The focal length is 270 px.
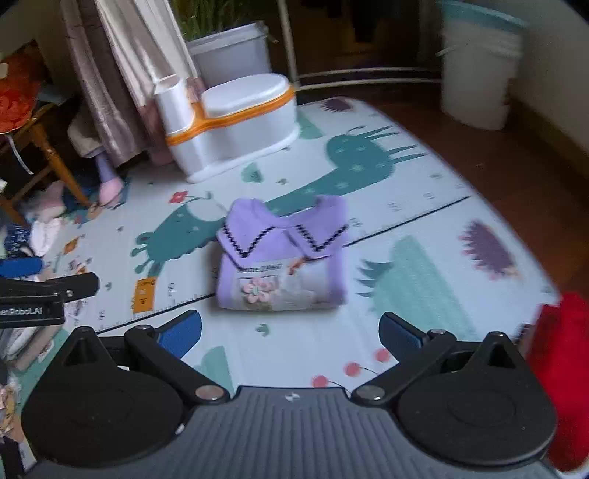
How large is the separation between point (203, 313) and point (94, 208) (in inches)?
26.17

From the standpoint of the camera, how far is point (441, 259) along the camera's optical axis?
17.33 inches

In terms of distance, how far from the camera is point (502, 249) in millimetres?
420

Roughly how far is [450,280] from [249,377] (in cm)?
36.9

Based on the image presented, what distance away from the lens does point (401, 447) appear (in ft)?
0.128

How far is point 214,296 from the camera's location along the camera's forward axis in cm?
48.0

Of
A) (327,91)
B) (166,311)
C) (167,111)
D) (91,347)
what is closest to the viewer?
(91,347)

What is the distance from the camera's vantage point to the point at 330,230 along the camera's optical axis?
436 millimetres

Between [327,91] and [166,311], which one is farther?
[327,91]

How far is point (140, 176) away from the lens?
32.46 inches

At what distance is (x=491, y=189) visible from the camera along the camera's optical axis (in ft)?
1.711

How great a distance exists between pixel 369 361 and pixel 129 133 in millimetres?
879

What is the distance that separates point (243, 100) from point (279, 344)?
22.54 inches

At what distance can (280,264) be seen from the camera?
421 mm

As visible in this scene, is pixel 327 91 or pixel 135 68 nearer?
pixel 135 68

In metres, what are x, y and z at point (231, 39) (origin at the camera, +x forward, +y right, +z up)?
(0.676, -0.187, 0.674)

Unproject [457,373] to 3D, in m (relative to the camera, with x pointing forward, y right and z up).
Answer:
(0.057, 0.045, -0.033)

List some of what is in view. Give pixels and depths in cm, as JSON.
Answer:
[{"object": "folded purple sweater", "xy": [282, 258], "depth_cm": 42.8}]
